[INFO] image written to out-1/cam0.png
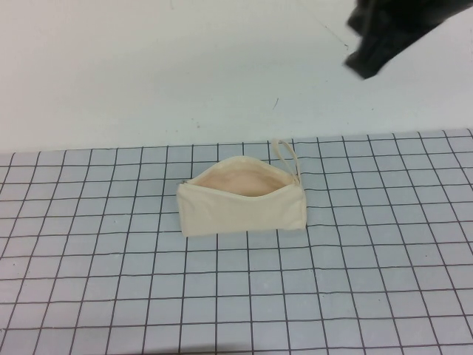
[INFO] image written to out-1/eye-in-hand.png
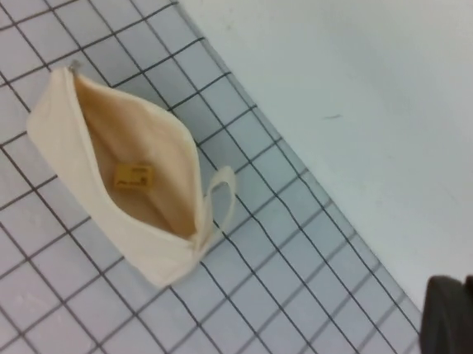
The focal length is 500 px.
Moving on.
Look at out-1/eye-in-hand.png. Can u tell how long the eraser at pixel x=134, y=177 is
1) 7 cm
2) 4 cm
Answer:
2)
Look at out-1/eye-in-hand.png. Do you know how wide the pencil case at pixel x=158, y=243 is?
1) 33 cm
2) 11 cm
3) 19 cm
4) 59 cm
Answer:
2)
